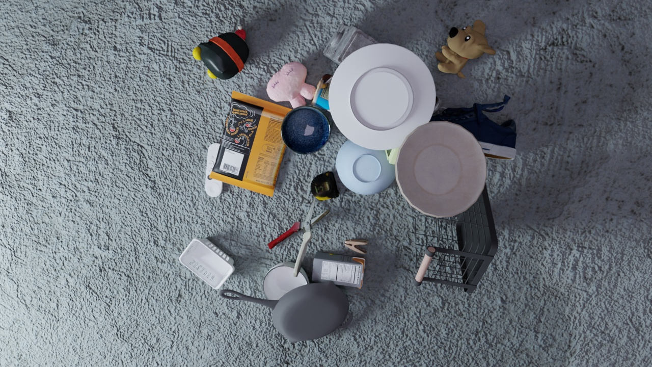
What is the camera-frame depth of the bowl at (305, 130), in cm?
108.8
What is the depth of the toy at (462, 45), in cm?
101.1
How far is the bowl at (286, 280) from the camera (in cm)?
117.1
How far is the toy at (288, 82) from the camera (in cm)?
108.4
